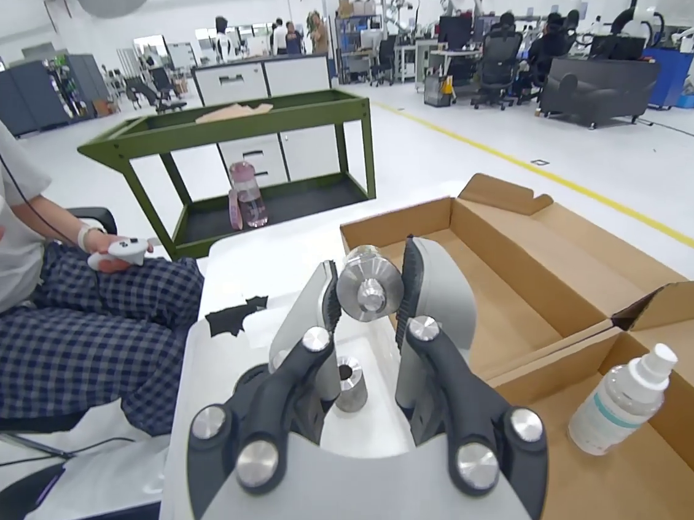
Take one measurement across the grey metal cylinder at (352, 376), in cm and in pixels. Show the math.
Actual size ≈ 6.1 cm
Opposite edges: (351, 412), (353, 357)
Size in the image = √((353 − 351)² + (412 − 357)²) = 55 px
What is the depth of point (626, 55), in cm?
277.5
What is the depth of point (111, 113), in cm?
454.9
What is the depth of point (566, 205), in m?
1.761
